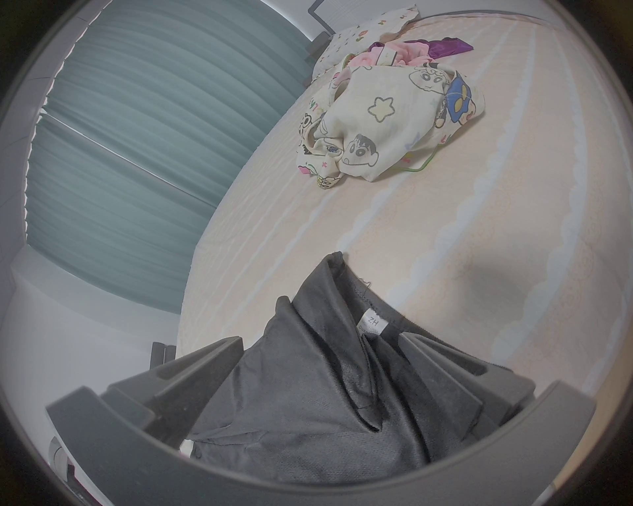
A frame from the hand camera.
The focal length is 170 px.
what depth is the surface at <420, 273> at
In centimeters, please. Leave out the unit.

11.3

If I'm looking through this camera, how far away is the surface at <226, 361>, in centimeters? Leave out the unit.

6.9

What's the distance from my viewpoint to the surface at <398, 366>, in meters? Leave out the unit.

0.091

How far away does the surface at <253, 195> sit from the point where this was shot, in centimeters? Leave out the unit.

49.4

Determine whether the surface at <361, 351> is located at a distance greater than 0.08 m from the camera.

Yes

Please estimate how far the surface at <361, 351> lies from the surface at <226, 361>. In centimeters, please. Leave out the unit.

8.4

